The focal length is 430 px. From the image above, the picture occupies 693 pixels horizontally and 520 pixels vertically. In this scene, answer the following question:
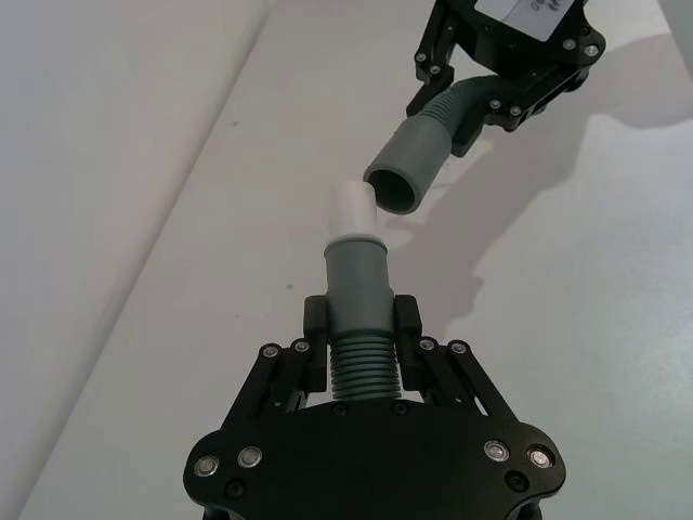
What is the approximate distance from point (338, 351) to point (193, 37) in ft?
1.762

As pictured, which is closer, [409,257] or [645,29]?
[409,257]

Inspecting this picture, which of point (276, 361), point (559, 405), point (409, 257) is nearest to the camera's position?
point (276, 361)

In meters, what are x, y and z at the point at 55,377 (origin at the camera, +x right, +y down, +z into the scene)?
(-0.214, 0.085, 0.311)

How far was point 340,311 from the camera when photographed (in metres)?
0.146

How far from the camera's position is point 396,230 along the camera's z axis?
355mm

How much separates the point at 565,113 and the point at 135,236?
44.8 cm

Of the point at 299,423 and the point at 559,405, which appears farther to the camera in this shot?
the point at 559,405

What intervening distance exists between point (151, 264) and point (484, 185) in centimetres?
30.2

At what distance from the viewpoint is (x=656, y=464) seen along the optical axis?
217 millimetres

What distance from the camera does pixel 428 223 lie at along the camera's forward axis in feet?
1.163

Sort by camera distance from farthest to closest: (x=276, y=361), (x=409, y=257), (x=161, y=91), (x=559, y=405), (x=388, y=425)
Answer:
(x=161, y=91)
(x=409, y=257)
(x=559, y=405)
(x=276, y=361)
(x=388, y=425)

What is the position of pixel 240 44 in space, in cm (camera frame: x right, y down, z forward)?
(-15.9, -33.0, 64.4)

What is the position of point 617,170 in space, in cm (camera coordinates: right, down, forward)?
(23.5, -7.9, 36.4)

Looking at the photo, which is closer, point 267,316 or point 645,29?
point 267,316

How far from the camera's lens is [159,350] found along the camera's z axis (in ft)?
1.018

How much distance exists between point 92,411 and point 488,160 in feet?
1.245

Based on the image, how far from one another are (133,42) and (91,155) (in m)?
0.141

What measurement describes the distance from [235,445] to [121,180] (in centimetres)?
39.5

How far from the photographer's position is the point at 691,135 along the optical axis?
383mm

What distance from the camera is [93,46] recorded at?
38.8cm

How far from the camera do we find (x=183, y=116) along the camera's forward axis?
507mm

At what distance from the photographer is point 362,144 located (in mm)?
453
